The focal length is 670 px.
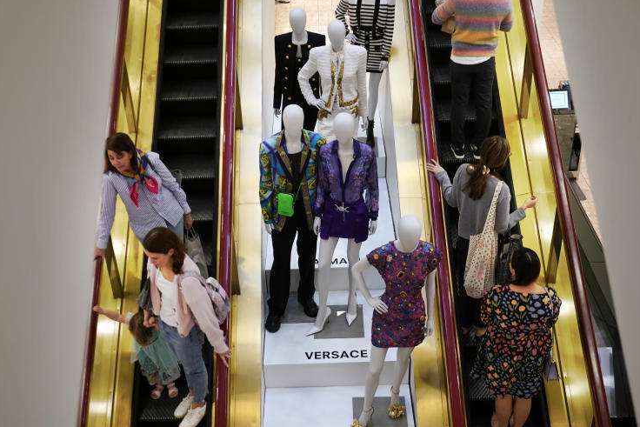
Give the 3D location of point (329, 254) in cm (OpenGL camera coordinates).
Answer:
(7, -30, -500)

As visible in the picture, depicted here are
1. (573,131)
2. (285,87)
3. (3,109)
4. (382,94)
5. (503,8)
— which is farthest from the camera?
(573,131)

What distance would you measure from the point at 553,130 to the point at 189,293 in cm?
262

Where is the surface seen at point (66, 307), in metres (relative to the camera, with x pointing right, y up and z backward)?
(-1.47, -0.55, -3.96)

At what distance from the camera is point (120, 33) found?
193 inches

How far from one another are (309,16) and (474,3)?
37.1 ft

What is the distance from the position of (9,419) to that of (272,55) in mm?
5373

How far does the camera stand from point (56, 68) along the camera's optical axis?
3.70 metres

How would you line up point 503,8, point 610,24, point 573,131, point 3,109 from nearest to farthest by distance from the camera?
1. point 3,109
2. point 610,24
3. point 503,8
4. point 573,131

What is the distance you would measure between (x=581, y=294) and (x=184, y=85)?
12.7ft

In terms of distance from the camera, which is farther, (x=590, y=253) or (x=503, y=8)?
(x=590, y=253)

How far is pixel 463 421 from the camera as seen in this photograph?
3.93m

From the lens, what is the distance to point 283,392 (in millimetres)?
5352

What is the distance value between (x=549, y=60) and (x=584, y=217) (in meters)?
6.95

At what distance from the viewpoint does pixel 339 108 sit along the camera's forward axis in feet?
17.9

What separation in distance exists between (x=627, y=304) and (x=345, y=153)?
80.5 inches

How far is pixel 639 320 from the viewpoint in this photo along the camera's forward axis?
13.0 feet

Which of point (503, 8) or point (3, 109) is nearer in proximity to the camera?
point (3, 109)

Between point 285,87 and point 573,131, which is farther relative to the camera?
point 573,131

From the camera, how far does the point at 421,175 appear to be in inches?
209

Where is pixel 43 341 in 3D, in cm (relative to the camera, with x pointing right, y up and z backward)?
(-145, -67, -358)

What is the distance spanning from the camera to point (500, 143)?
4.01 metres

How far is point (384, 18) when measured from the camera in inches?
229
